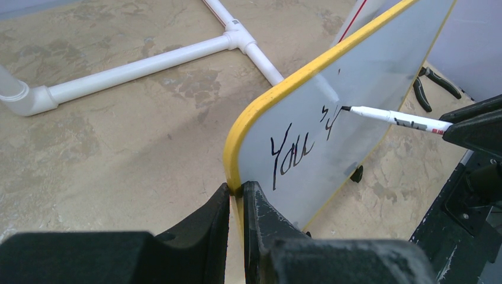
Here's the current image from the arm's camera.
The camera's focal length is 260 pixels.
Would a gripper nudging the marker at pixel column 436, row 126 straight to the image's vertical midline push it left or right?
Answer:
Left.
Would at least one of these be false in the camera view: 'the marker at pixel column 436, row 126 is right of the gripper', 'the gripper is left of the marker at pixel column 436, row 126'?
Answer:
No.
